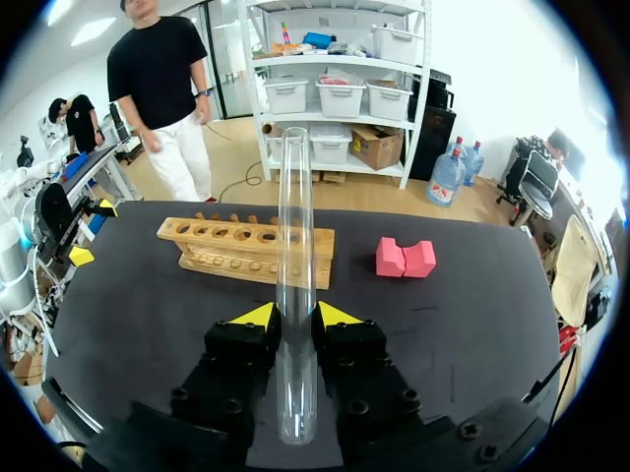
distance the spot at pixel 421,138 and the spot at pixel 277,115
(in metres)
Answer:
1.13 m
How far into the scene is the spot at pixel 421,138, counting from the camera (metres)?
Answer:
1.35 m
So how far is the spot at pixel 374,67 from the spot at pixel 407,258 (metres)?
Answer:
1.72 m
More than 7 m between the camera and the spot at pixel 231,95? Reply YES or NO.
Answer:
NO
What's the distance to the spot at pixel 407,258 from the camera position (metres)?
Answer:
0.28 m
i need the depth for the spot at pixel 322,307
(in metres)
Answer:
0.10 m
